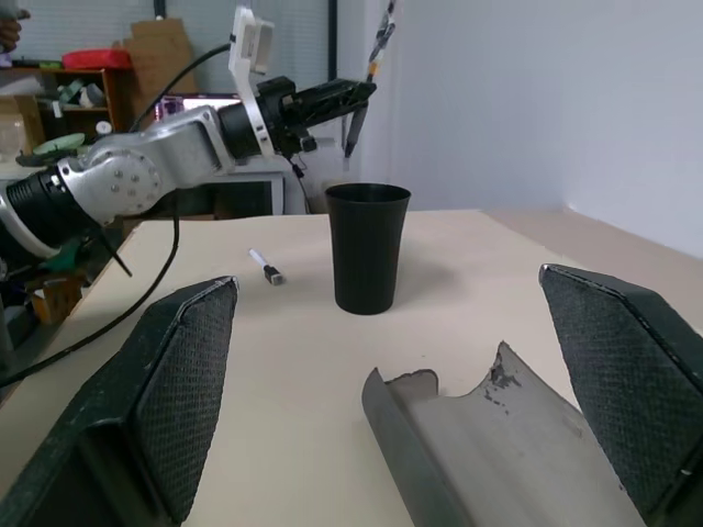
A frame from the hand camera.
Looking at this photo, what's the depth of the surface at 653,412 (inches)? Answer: About 2.6 inches.
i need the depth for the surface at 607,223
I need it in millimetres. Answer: About 744 millimetres.
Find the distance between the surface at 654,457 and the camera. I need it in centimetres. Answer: About 6.5 centimetres.
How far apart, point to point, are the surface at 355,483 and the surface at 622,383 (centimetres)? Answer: About 20.5 centimetres.
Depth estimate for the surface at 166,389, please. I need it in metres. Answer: About 0.063 metres.
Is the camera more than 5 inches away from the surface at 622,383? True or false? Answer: False.
